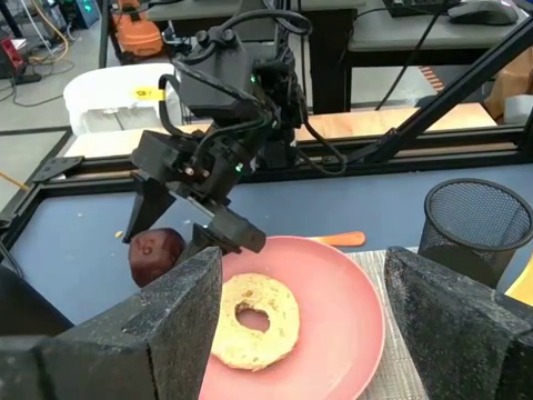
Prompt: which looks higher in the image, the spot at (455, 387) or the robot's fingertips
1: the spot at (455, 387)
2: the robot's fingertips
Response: 2

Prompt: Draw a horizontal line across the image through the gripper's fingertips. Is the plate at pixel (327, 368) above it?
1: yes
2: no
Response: 2

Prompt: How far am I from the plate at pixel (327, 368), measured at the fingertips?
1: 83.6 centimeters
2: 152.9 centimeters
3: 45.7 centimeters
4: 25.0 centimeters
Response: 4

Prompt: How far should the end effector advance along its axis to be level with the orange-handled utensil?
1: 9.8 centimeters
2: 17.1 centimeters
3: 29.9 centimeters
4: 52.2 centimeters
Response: 3

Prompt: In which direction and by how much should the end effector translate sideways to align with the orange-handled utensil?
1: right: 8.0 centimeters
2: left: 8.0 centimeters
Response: 1

